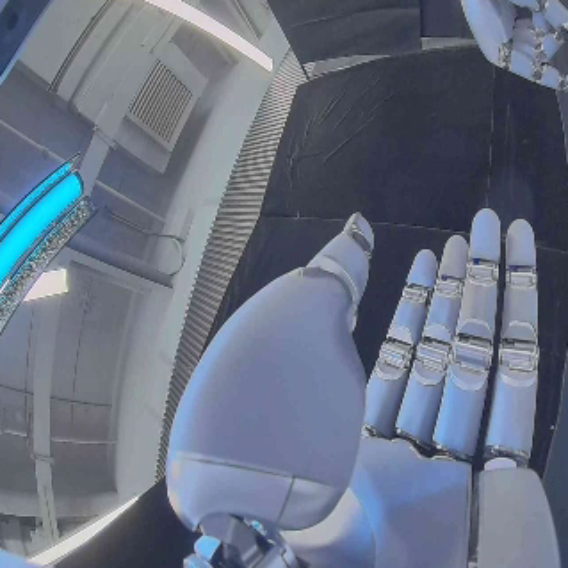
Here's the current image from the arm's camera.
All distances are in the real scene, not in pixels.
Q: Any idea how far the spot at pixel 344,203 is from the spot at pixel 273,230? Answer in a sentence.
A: The spot at pixel 344,203 and the spot at pixel 273,230 sit about 37.0cm from each other.
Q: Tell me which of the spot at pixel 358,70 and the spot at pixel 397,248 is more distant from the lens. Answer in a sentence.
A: Of the spot at pixel 358,70 and the spot at pixel 397,248, the more distant from the viewpoint is the spot at pixel 358,70.
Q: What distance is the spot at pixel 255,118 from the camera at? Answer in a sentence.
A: From where the picture was taken, the spot at pixel 255,118 is about 169.1cm away.
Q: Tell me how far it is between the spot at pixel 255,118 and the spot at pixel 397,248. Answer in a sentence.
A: A string stretched from the spot at pixel 255,118 to the spot at pixel 397,248 would measure 146.2cm.
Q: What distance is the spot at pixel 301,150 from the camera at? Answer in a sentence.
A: From the viewpoint of this photo, the spot at pixel 301,150 is 113.8cm away.
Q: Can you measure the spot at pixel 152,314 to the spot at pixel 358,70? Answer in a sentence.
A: From the spot at pixel 152,314 to the spot at pixel 358,70 it is 207.4cm.
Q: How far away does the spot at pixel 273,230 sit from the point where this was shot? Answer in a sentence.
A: Relative to the camera, the spot at pixel 273,230 sits at a depth of 113.1cm.
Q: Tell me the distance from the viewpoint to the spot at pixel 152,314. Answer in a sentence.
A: The spot at pixel 152,314 lies at roughly 197.5cm from the camera.
